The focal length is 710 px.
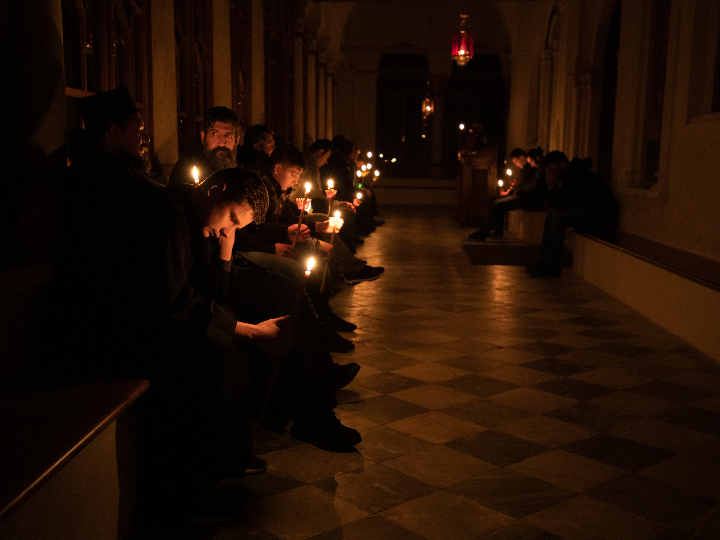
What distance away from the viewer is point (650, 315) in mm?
5695

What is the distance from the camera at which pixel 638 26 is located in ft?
25.1

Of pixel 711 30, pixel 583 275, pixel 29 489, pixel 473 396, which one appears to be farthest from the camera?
pixel 583 275

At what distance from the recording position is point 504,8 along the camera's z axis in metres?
17.1

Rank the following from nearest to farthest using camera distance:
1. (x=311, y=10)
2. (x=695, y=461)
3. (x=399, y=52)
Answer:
(x=695, y=461) → (x=311, y=10) → (x=399, y=52)

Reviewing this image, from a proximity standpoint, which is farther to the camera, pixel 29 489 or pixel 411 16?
pixel 411 16

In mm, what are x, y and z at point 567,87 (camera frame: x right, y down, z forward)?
(3224, -2835, 11091)

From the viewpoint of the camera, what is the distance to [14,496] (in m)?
1.53

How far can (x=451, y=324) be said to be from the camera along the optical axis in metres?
5.46

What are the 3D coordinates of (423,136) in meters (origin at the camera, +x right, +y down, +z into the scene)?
(1.84, -3.84, 20.55)

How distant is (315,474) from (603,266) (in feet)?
16.4

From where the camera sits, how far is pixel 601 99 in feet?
32.5

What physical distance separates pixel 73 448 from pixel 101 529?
424 mm

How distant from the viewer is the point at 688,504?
2539 mm

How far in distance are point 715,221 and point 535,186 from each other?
162 inches

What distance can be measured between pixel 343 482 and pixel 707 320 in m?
3.06

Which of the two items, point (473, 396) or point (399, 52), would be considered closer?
point (473, 396)

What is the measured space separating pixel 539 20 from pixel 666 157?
8.44 metres

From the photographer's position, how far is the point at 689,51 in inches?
245

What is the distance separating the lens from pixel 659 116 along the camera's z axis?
292 inches

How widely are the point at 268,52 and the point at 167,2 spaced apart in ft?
14.4

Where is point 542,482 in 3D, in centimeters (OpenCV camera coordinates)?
(69, 81, 271)

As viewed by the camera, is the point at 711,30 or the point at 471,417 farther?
the point at 711,30
